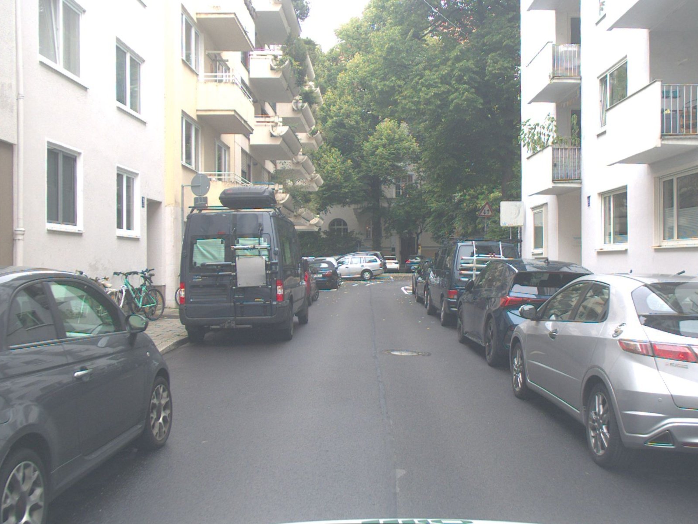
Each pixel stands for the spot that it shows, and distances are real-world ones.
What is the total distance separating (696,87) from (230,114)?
13.2 m

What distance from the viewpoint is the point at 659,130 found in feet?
38.2

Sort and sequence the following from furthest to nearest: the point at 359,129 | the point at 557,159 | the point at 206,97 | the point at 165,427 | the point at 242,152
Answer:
the point at 359,129
the point at 242,152
the point at 206,97
the point at 557,159
the point at 165,427

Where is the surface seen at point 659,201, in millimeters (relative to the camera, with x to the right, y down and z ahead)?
(6211, -1154, 13813)

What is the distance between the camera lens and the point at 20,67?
1164 cm

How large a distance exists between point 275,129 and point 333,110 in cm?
2799

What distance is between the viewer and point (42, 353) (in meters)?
4.15

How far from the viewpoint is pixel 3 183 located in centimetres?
1111

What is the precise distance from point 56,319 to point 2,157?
7789 millimetres

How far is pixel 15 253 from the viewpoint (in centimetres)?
1145

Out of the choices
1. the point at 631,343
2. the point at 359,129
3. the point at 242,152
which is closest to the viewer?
the point at 631,343

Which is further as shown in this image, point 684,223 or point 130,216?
point 130,216

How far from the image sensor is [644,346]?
515cm

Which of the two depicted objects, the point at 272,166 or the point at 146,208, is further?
the point at 272,166

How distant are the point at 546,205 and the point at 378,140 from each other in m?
35.8

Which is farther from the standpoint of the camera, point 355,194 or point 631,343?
point 355,194

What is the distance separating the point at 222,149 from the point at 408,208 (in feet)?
112

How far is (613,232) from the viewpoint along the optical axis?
54.1ft

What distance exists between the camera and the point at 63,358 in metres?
4.25

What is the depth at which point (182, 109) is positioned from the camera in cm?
1996

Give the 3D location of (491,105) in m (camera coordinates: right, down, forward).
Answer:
(6.60, -6.89, 32.19)

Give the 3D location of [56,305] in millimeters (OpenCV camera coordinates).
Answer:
(-1774, 252, 4371)

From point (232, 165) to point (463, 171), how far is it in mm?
12102
